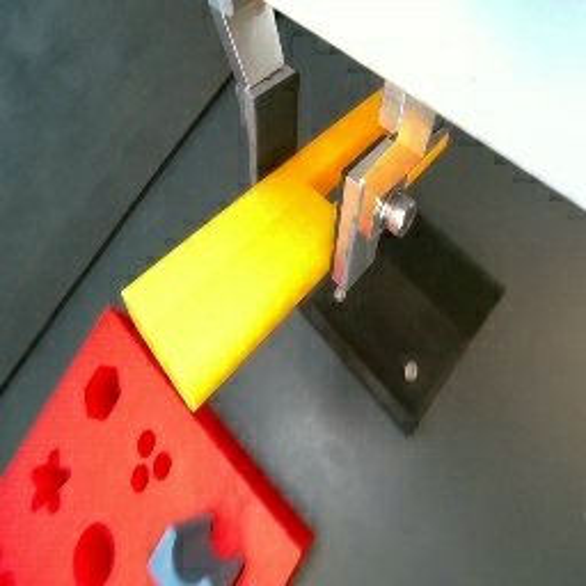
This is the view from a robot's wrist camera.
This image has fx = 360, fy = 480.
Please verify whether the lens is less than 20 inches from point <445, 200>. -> yep
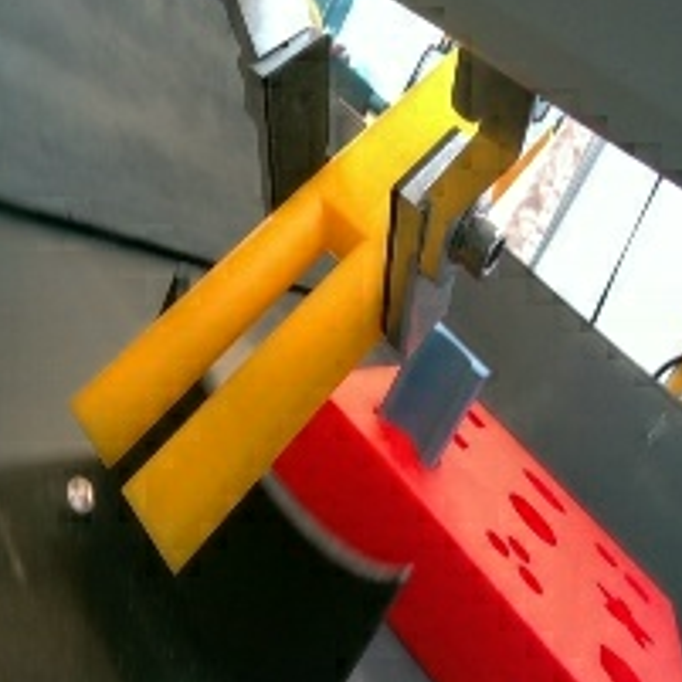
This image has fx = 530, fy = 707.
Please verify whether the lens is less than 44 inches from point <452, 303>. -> yep
